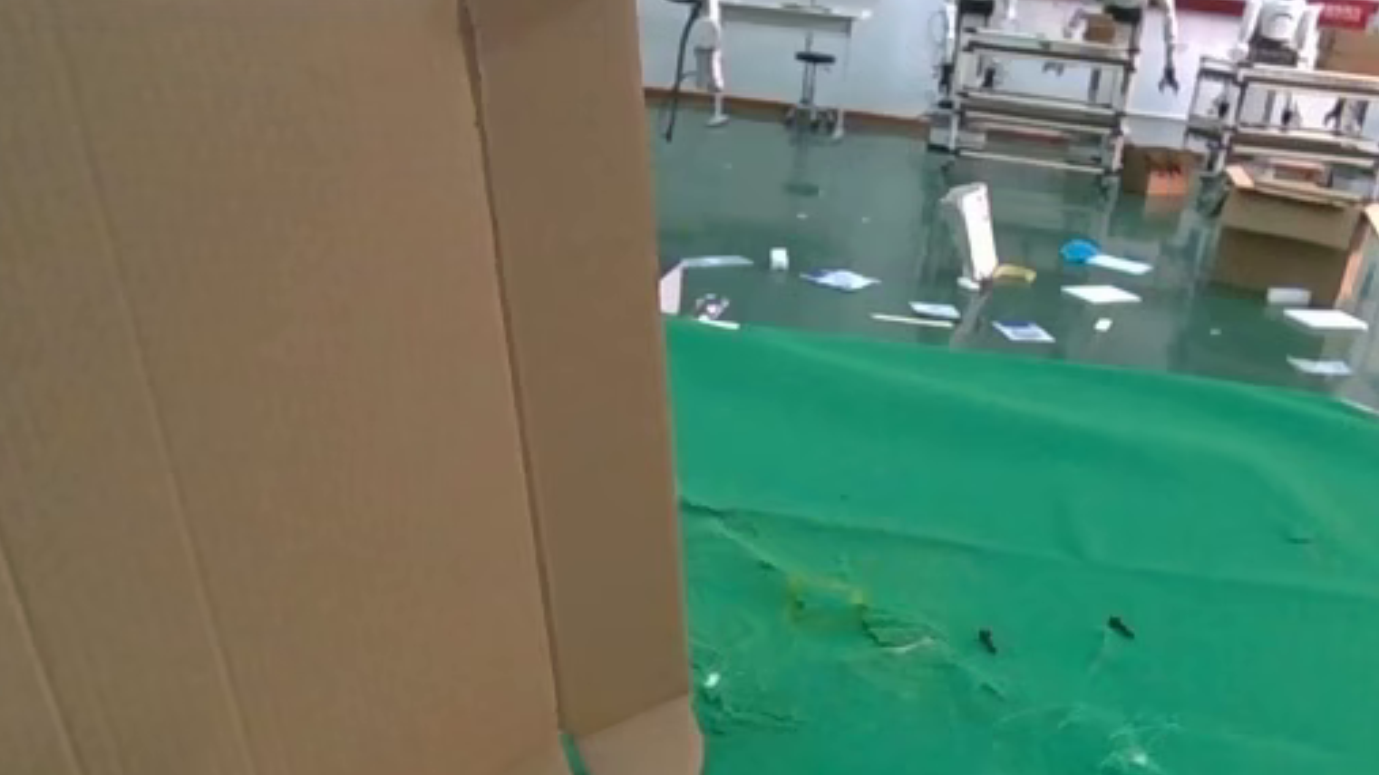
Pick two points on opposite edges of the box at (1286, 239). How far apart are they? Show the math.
Real size ~ 55.2 cm
Opposite edges: (1223, 224), (1360, 258)
Apparent size = sqrt((1360 - 1223)**2 + (258 - 224)**2) = 141 px
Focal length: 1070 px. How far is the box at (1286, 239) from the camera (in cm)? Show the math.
Distance from the camera = focal length * real size / apparent size = 1070 * 55.2 / 141 = 418.9 cm
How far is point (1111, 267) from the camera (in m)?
4.628
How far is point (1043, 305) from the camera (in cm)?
400.9
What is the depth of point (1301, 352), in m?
3.868
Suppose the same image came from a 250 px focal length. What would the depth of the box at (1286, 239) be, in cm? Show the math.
Distance from the camera = focal length * real size / apparent size = 250 * 55.2 / 141 = 97.9 cm
